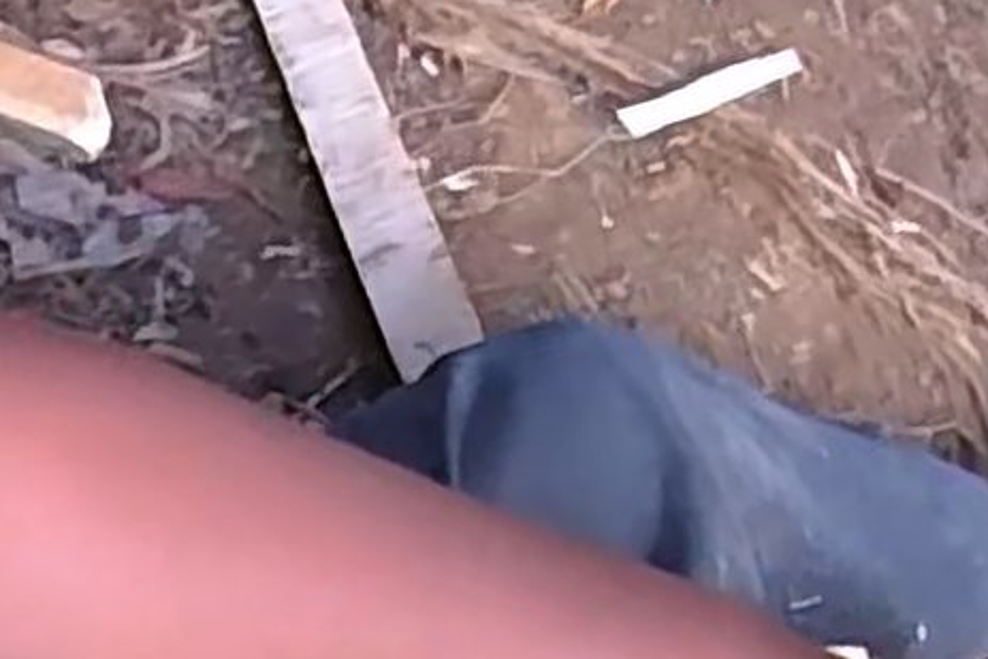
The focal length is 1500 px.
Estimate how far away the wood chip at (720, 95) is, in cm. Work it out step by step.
Opposite edges: (623, 127), (799, 55)
Physical size ~ 12.2 cm
Size in pixels = sqrt((799 - 623)**2 + (127 - 55)**2) = 190 px
Distance = focal length * physical size / size in pixels = 1500 * 12.2 / 190 = 96.3 cm
